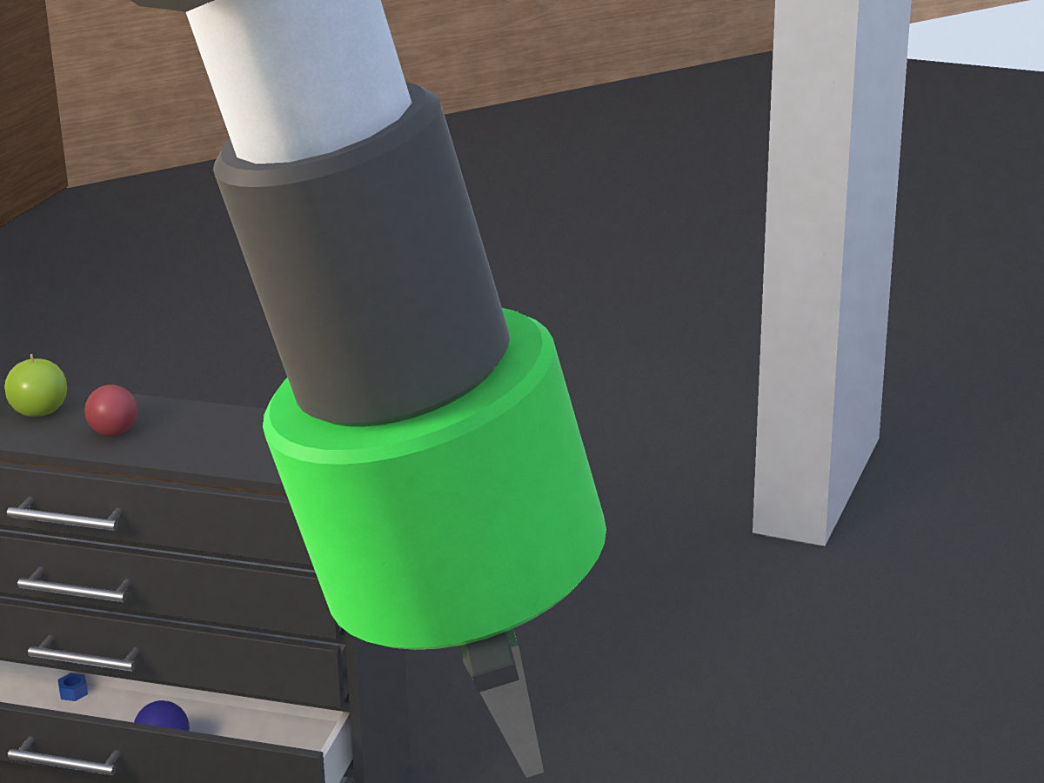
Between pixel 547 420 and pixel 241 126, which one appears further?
pixel 547 420

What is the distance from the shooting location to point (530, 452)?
51.0cm

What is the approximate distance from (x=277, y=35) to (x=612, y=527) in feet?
8.114

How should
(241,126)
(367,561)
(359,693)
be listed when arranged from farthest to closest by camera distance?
(359,693), (367,561), (241,126)

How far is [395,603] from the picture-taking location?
0.518 metres

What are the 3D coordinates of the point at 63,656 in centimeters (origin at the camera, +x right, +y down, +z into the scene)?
(-51.4, 29.6, 221.4)

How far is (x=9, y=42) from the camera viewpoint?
12.976 feet

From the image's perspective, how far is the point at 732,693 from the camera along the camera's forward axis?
253.3 centimetres

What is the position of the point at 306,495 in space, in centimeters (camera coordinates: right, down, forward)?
(-5.6, 2.7, 51.5)

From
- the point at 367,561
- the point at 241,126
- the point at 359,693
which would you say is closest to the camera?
the point at 241,126

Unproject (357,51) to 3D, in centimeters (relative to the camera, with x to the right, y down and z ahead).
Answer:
(-3.9, -8.1, 47.2)

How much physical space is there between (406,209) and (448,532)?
0.277 ft

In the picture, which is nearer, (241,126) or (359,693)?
(241,126)

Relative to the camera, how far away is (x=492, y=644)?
0.521 metres

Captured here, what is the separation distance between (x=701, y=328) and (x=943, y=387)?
0.458 m

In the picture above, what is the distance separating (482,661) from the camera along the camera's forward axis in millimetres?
515

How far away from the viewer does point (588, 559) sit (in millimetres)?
534

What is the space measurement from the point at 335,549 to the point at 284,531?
1.598 m

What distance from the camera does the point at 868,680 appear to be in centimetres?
255.4

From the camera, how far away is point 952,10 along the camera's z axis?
5305 mm

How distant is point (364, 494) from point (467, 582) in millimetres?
36

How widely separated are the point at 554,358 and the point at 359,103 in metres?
0.091
